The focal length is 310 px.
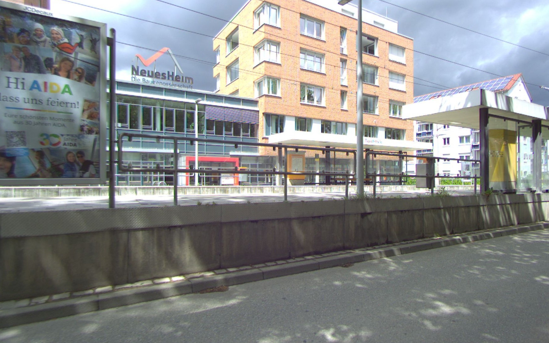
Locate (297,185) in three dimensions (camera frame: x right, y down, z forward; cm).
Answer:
(116, 69, 1527)

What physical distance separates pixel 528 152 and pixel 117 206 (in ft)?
40.8

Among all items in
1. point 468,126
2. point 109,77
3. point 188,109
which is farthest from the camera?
point 188,109

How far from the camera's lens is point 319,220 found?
5289 millimetres

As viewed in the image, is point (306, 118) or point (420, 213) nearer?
point (420, 213)

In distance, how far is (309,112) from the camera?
25844 millimetres

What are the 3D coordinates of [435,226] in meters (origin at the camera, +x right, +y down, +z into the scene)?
(3.70, 1.22, 7.13)

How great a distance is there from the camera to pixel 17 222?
122 inches

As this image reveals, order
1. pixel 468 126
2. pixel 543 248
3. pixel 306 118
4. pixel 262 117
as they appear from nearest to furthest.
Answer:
pixel 543 248, pixel 468 126, pixel 262 117, pixel 306 118

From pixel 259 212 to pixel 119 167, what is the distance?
2.01 meters

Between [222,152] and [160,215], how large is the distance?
1915 cm

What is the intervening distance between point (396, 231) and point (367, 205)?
40.3 inches

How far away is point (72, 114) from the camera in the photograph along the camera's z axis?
348 centimetres

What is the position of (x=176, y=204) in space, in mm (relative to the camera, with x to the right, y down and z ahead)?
(-1398, 452, 4329)

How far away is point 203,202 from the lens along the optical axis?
4807mm

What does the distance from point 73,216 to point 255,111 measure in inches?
840

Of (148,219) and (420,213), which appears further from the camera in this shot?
(420,213)

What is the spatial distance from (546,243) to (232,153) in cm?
1869

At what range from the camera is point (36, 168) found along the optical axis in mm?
3301

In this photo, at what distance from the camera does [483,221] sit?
327 inches

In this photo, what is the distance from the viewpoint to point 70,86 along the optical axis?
3454mm

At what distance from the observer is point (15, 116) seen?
3189mm
